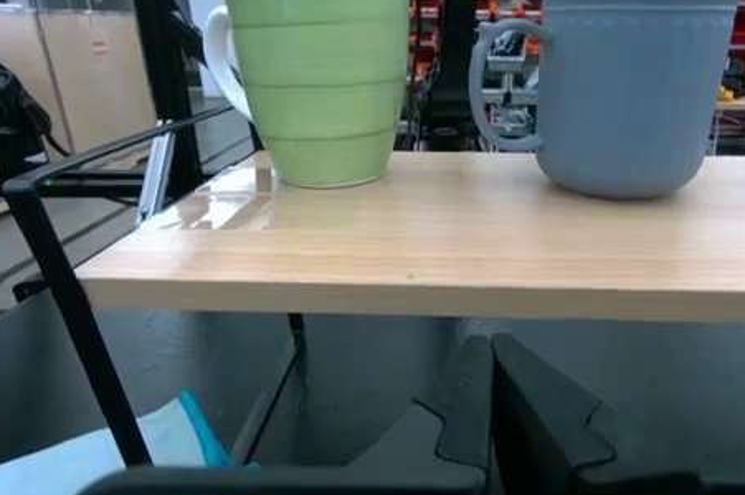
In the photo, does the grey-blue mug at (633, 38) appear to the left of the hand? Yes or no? no
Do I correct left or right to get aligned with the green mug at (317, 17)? The green mug at (317, 17)? left.
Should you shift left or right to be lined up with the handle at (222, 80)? Confirmed: left.
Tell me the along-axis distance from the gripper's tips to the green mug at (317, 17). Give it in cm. Approx. 16.3 cm.
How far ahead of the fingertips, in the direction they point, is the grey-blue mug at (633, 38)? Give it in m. Close to 0.145 m.
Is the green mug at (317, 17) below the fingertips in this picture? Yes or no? No.
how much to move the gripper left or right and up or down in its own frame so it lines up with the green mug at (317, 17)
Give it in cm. Move the gripper 6.2 cm left and 7.5 cm up.
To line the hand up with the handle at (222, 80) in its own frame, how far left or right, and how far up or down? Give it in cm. The in-plane displacement from the gripper axis to the handle at (222, 80) amounts to 13.3 cm left and 4.8 cm up.
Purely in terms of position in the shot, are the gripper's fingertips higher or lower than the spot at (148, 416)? The gripper's fingertips are higher in the shot.
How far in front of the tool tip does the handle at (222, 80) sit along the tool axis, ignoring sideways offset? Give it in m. 0.229 m from the fingertips.
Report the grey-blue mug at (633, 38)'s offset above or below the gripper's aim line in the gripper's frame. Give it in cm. Move 6.6 cm up.
